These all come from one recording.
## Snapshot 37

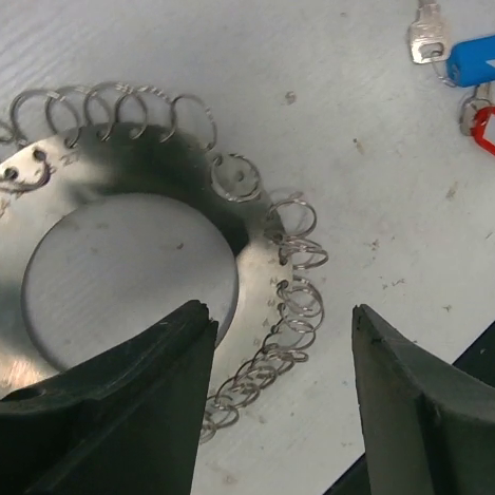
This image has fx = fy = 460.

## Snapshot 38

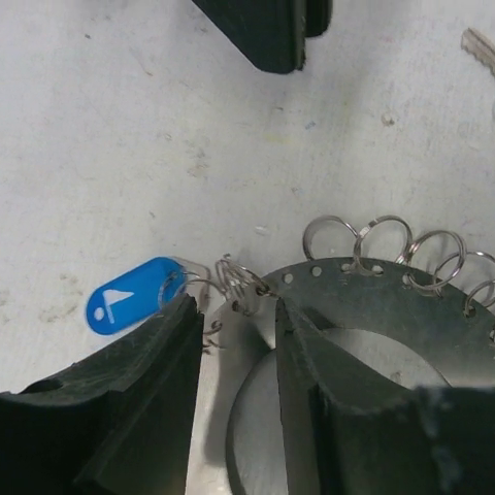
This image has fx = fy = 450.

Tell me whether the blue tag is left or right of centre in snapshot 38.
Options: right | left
left
